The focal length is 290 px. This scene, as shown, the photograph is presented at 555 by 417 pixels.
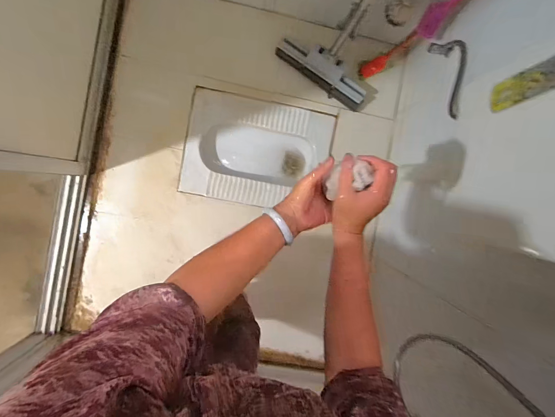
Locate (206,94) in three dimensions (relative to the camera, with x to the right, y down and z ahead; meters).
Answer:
(-0.268, -0.428, 1.109)

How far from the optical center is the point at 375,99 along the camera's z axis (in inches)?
47.34

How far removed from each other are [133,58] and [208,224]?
64.4 centimetres

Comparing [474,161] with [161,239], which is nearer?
[474,161]

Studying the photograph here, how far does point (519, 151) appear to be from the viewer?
0.488 meters

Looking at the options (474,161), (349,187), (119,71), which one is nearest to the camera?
(349,187)

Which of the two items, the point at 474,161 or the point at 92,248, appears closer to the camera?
the point at 474,161

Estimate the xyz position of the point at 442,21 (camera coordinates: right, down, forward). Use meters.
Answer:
(0.484, -0.546, 0.864)

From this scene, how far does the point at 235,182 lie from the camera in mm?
1145

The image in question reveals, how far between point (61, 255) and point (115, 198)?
267 millimetres

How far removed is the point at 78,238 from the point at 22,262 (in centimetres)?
33.0

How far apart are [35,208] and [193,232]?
0.601 m

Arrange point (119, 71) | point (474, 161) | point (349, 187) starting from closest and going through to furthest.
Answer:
point (349, 187), point (474, 161), point (119, 71)

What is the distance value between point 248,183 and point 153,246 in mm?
437

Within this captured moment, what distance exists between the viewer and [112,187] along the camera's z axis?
109.1cm

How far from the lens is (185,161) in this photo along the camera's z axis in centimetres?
112.2

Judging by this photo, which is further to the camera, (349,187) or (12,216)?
(12,216)

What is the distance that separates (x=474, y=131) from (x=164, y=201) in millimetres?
992

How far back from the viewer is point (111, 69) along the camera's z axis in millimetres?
1039

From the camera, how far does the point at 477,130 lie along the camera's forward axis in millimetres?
573

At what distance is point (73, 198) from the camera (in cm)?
103.7

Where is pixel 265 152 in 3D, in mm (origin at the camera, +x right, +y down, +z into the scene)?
(-49, -224, 1187)

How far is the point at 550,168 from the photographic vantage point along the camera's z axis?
1.410 feet
